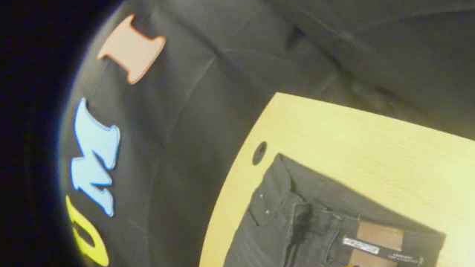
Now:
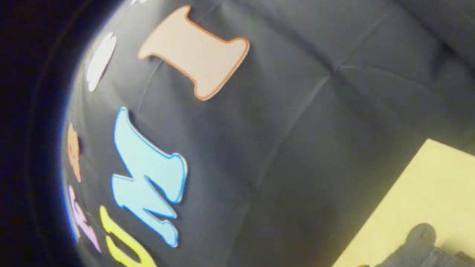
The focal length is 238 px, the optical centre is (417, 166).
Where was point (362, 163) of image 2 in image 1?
[236, 120]
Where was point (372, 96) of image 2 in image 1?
[243, 69]
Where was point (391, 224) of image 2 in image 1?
[247, 154]
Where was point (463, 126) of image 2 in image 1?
[311, 86]
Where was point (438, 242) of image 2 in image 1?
[265, 154]
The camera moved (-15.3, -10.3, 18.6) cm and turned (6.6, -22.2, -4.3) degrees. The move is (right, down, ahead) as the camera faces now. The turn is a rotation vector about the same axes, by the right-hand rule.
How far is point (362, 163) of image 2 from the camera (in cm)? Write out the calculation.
In image 1: (236, 120)
Lens distortion: too large to triangulate
Depth ~ 53.5 cm
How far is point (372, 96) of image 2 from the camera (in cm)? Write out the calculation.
In image 1: (243, 69)
Lens distortion: too large to triangulate
Depth ~ 49.9 cm
